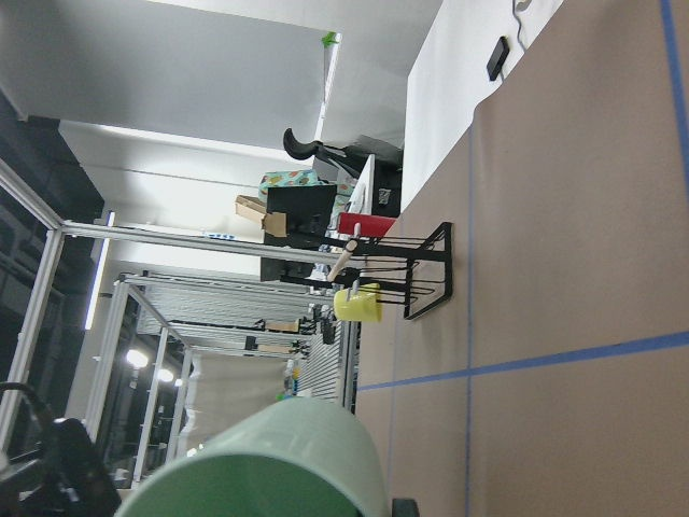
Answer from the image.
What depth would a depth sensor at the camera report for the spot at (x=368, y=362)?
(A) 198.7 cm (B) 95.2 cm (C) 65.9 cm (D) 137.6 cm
(D)
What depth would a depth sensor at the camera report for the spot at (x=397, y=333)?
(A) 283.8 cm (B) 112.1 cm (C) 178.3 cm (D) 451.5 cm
(B)
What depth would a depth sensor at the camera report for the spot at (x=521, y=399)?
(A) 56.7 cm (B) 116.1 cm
(A)
